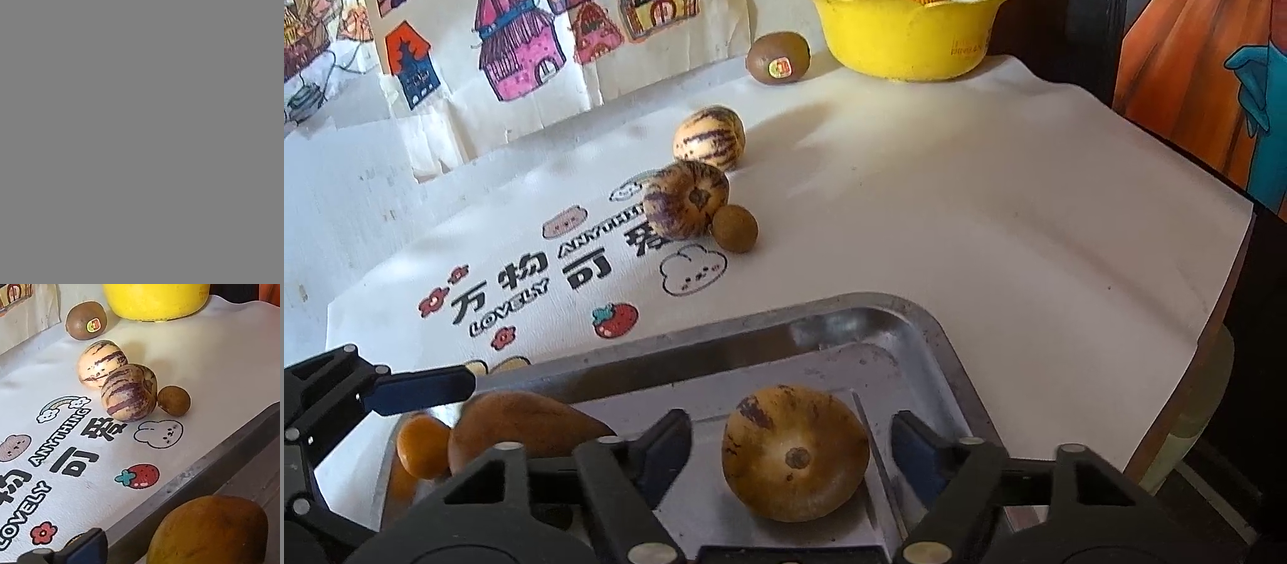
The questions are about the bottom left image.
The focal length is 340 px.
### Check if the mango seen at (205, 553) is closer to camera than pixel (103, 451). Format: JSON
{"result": true}

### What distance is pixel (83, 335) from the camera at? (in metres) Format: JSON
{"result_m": 0.487}

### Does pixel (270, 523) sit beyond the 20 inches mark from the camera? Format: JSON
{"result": false}

